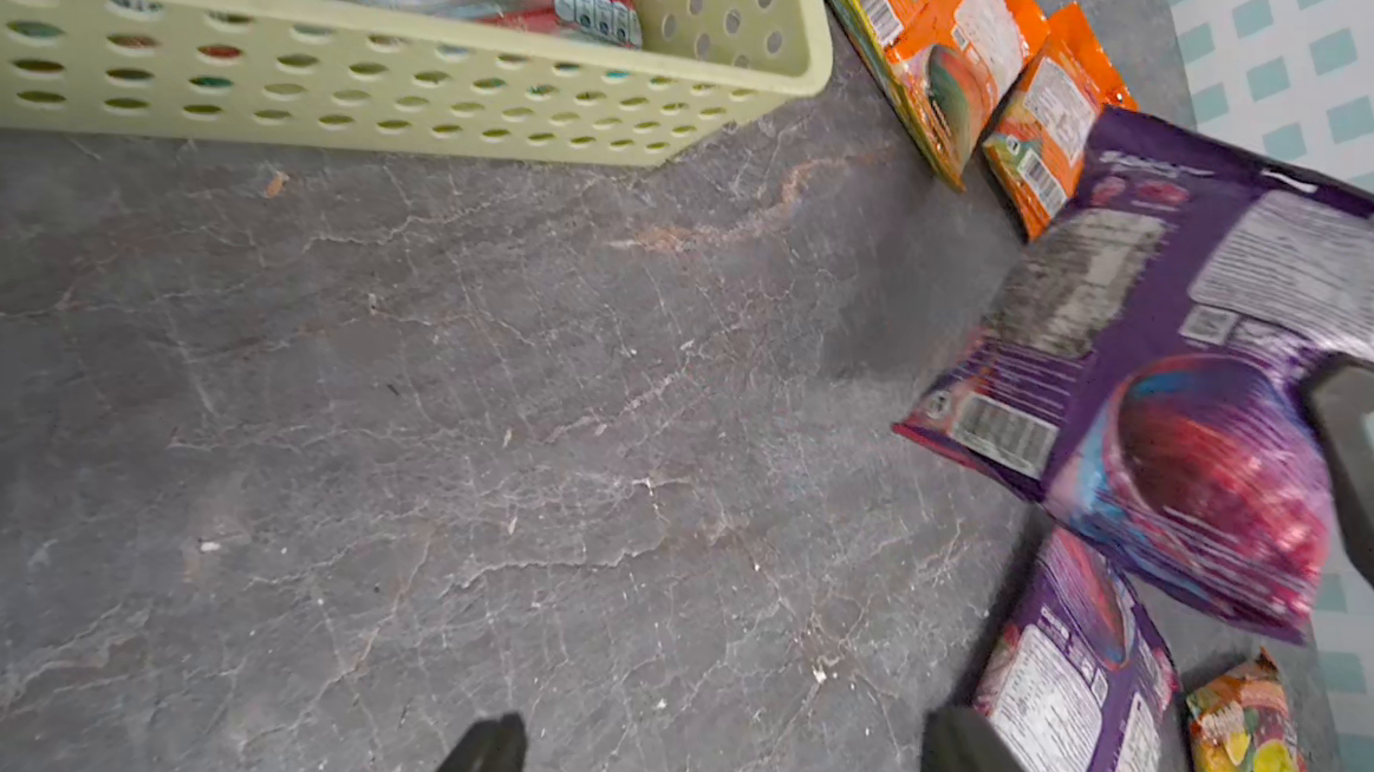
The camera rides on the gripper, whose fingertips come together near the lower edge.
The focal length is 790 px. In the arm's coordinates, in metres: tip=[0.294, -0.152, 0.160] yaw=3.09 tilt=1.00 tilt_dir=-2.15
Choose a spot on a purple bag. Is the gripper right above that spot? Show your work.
Purple bag: pixel (1217, 268)
Where the gripper would land: (363, 690)
Gap right in the image ≈ 0.201 m
Gap up in the image ≈ 0.114 m
Image right, in the arm's axes = (cos(yaw), sin(yaw)) = (cos(3.09), sin(3.09)) = (-0.999, 0.052)
Image up, in the arm's axes = (-sin(yaw), cos(yaw)) = (-0.052, -0.999)
Move = gap right × image right + gap up × image up = 0.201 × (-0.999, 0.052) + 0.114 × (-0.052, -0.999) = (-0.207, -0.103) m
Target = tip + move = (0.294, -0.152) + (-0.207, -0.103) = (0.087, -0.255) m
Length of the move = √((-0.207)² + (-0.103)²) = 0.231 m
Lined up (within 0.02 m)? 0.231 ≥ 0.02, so no
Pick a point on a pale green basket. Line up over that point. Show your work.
Pale green basket: pixel (154, 41)
Where the gripper would land: (363, 690)
Gap right in the image ≈ -0.073 m
Gap up in the image ≈ 0.116 m
Image right, in the arm's axes = (cos(yaw), sin(yaw)) = (cos(3.09), sin(3.09)) = (-0.999, 0.052)
Image up, in the arm's axes = (-sin(yaw), cos(yaw)) = (-0.052, -0.999)
Move = gap right × image right + gap up × image up = -0.073 × (-0.999, 0.052) + 0.116 × (-0.052, -0.999) = (0.067, -0.120) m
Target = tip + move = (0.294, -0.152) + (0.067, -0.120) = (0.361, -0.272) m
Length of the move = √(0.067² + (-0.120)²) = 0.137 m
Lined up to begin with (within 0.02 m)? 0.137 ≥ 0.02, so no
